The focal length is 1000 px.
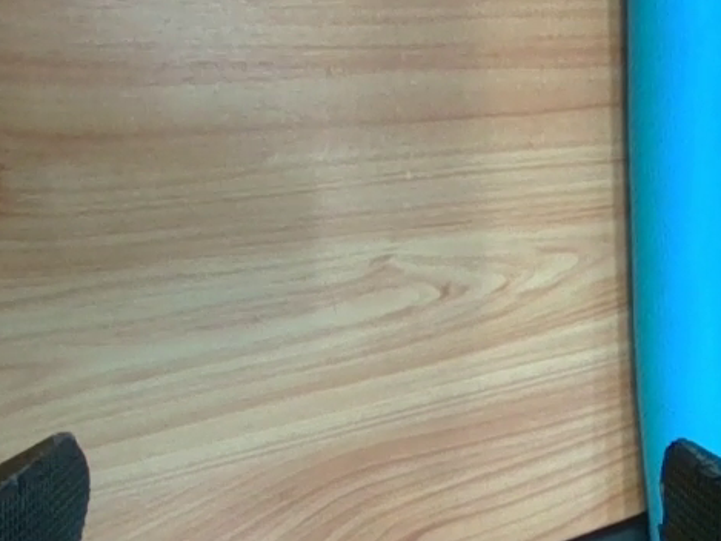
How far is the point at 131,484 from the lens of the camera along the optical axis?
7.53 inches

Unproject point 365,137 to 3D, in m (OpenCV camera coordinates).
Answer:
(0.001, -0.025, 0.189)

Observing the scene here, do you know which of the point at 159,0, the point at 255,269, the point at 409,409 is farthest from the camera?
the point at 409,409

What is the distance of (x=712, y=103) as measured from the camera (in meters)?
0.22

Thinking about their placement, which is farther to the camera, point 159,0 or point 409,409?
point 409,409

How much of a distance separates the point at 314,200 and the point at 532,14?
5.7cm

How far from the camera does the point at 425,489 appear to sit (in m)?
0.23

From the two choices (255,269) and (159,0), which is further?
(255,269)

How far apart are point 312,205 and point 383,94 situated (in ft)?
0.08

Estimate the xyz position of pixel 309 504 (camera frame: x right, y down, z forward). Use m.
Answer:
(-0.011, 0.051, 0.214)

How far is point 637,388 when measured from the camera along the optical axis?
9.95 inches

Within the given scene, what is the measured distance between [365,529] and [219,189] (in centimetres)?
9.1

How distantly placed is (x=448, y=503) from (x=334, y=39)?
11.4 centimetres

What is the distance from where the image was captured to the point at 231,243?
183 millimetres

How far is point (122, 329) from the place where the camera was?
0.18 meters

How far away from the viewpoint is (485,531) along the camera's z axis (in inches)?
9.63

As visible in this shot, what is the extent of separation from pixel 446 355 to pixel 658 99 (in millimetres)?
71

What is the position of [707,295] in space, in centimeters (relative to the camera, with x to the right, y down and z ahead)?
(8.4, 0.6, 24.0)

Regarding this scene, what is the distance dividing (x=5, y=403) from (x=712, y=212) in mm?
160

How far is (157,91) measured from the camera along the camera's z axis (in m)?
0.17

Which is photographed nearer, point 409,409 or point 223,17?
point 223,17

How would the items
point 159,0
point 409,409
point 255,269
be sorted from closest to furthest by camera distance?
point 159,0
point 255,269
point 409,409

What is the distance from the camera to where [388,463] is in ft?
0.73
